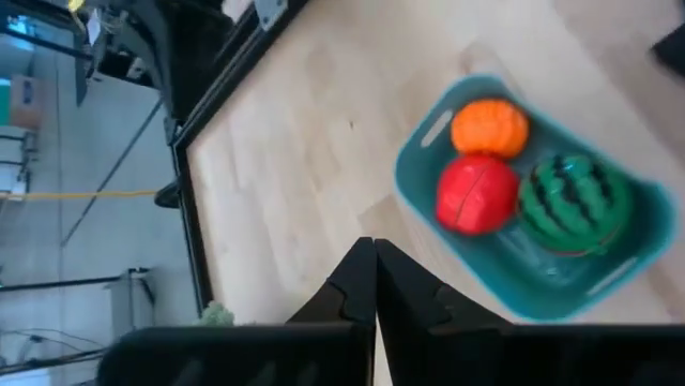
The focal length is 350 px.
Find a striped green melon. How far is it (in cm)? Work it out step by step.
Location: (574, 208)
Endpoints: (571, 255), (579, 155)
Apparent size = √((579 − 571)² + (255 − 155)²) = 100 px
True size ≈ 5.8 cm
Depth = focal length × true size ÷ apparent size = 350 × 5.8 ÷ 100 = 20.3 cm
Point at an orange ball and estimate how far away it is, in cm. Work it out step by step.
Location: (488, 123)
Endpoints: (452, 123), (527, 131)
Apparent size = √((527 − 452)² + (131 − 123)²) = 75 px
True size ≈ 5.1 cm
Depth = focal length × true size ÷ apparent size = 350 × 5.1 ÷ 75 = 23.8 cm
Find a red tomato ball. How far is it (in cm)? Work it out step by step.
Location: (478, 181)
Endpoints: (471, 233), (482, 156)
Apparent size = √((482 − 471)² + (233 − 156)²) = 78 px
True size ≈ 5.5 cm
Depth = focal length × true size ÷ apparent size = 350 × 5.5 ÷ 78 = 24.7 cm
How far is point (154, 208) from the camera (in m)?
2.804
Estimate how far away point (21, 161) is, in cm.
455.4
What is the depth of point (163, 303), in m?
2.540
